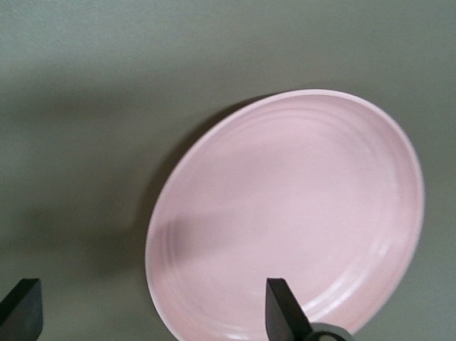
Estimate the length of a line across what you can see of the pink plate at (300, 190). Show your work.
True size ≈ 19.7 cm
Edges: (147, 279), (420, 171)
Apparent size = √((420 - 147)² + (279 - 171)²) = 294 px
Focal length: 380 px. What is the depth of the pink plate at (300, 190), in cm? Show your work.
Distance from the camera = focal length · true size / apparent size = 380 · 19.7 / 294 = 25.5 cm
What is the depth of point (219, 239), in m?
0.257
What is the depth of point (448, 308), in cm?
33.8
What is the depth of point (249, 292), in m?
0.273
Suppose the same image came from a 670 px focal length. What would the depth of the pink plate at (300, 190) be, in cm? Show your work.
Distance from the camera = focal length · true size / apparent size = 670 · 19.7 / 294 = 44.9 cm
